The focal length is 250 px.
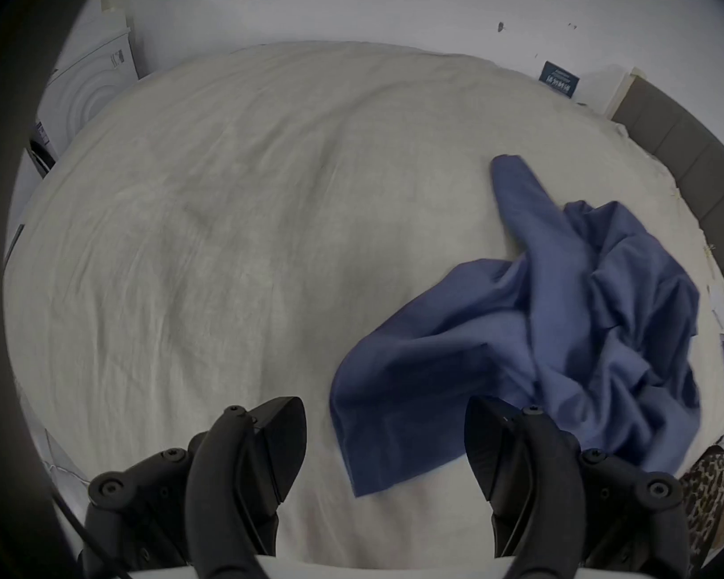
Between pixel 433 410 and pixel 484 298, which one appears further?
pixel 484 298

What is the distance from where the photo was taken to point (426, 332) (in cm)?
13.8

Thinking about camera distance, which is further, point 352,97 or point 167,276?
point 352,97

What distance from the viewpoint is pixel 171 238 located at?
0.528 ft

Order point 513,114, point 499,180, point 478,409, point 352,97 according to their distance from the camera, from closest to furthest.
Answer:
point 478,409, point 499,180, point 352,97, point 513,114

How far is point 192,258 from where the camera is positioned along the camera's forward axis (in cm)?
15.4

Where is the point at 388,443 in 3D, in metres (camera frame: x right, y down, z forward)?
(0.012, 0.079, 0.113)

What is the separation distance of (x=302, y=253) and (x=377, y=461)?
0.427 feet

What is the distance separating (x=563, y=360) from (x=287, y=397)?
17.3 centimetres

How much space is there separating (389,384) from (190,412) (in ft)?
0.37

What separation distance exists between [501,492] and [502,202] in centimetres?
21.2

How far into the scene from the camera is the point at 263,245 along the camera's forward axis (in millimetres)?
161

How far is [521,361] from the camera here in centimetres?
13.9

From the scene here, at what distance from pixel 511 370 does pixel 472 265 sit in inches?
3.02

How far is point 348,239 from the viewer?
0.550 ft

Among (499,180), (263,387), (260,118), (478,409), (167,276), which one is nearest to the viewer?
(478,409)

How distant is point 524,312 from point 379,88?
35.4cm

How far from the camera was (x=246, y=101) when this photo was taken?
266 millimetres

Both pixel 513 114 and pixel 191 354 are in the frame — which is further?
pixel 513 114

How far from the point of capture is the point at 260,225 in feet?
0.55

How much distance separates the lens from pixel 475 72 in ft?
1.41

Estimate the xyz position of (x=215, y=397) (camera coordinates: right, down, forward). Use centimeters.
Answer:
(-8.2, 5.9, 11.7)

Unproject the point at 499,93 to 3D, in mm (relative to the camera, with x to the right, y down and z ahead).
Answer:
(265, -396, 351)
